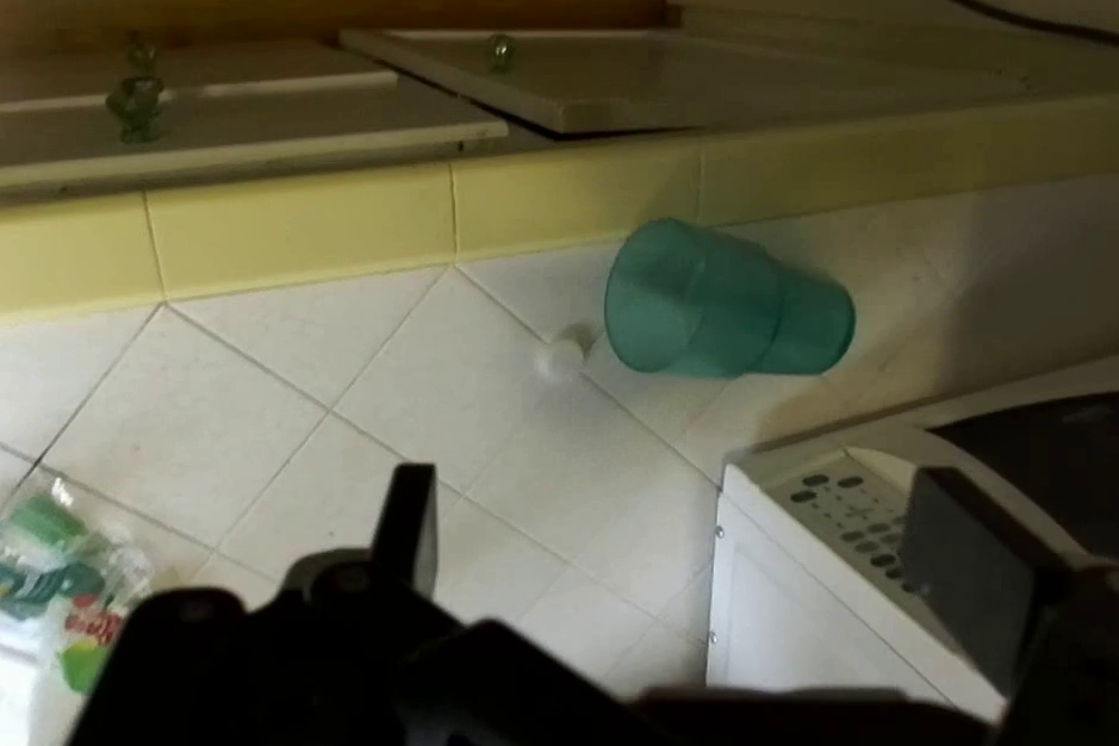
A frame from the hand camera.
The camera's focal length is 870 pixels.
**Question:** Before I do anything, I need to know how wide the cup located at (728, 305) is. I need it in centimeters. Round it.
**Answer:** Around 8 cm.

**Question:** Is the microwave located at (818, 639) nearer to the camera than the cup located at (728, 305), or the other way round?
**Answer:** The cup.

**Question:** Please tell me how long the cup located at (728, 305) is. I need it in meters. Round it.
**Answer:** Around 0.15 m.

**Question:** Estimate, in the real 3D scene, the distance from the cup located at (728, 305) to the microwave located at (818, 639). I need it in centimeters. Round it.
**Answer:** Around 23 cm.

